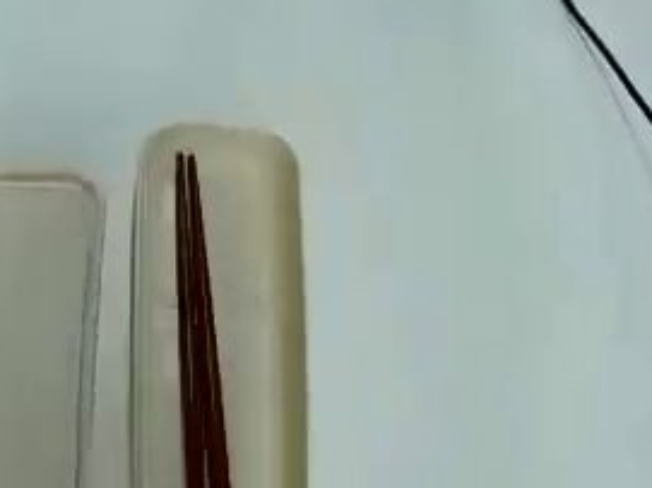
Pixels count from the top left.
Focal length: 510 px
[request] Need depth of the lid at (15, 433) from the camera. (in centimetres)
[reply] It's about 13.0 cm away.
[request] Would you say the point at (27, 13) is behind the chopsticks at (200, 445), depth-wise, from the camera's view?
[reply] yes
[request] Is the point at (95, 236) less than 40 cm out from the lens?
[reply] yes
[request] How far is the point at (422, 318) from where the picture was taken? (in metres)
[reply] 0.202 m from the camera.
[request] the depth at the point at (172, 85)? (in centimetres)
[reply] Looks like 19.4 cm.
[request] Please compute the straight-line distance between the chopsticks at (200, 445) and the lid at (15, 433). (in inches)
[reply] Around 2.4 in, point to point.
